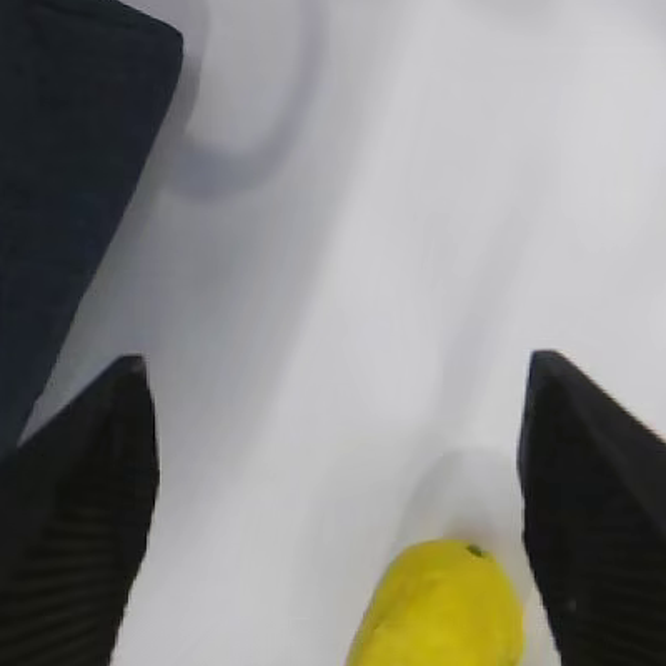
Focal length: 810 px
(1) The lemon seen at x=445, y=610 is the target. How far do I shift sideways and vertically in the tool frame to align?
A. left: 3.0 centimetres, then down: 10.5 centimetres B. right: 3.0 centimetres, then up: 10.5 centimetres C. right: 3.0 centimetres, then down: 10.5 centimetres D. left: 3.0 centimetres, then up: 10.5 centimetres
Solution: C
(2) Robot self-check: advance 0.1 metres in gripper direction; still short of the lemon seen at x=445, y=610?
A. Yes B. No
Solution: B
